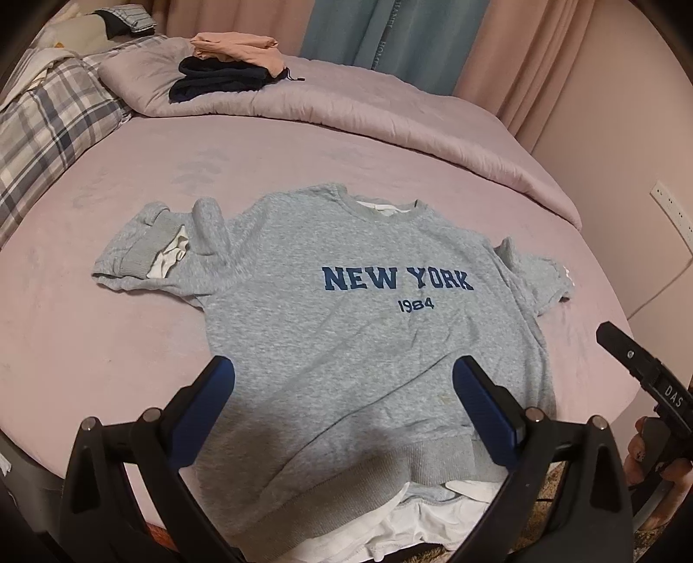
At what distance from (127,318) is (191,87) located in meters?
0.563

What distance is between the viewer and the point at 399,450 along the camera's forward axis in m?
0.164

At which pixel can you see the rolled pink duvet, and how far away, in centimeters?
(390, 116), 51.9 centimeters

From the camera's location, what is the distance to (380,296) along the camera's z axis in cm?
28.0

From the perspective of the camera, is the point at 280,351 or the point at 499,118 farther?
the point at 499,118

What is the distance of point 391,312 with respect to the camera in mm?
270

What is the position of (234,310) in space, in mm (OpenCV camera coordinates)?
(-100, 22, 220)

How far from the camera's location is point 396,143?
1.815ft

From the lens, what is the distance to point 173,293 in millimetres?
213

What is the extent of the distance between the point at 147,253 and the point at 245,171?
0.214m

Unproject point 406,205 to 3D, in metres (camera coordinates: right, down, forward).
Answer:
(0.094, -0.129, 0.406)

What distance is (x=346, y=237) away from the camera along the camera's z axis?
32.3 cm

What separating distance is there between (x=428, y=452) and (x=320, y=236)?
256mm

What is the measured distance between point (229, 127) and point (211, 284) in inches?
16.60

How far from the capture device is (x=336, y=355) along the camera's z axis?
221 millimetres

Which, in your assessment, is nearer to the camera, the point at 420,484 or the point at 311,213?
the point at 420,484

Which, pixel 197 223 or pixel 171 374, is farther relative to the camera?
pixel 197 223

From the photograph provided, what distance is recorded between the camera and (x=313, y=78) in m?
0.634

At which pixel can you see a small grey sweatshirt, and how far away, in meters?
(346, 328), 0.245 meters

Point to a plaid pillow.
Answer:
(47, 126)
